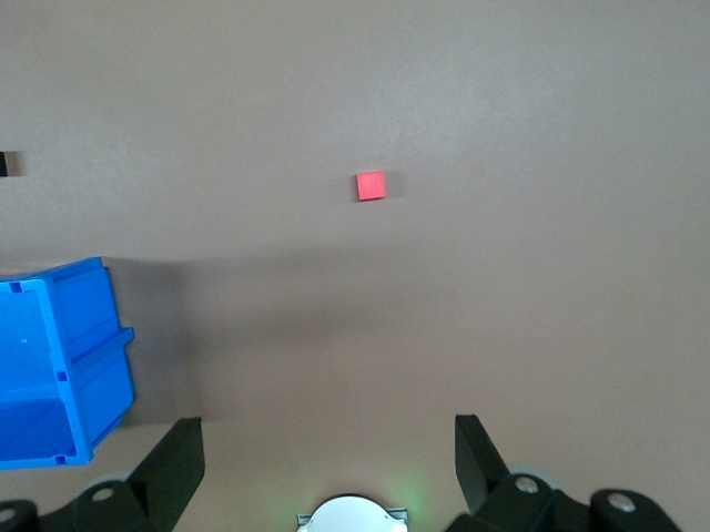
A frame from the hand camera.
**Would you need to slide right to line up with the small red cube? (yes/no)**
yes

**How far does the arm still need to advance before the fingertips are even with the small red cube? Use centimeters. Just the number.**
42.3

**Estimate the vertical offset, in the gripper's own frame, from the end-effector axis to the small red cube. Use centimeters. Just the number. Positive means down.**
-12.5

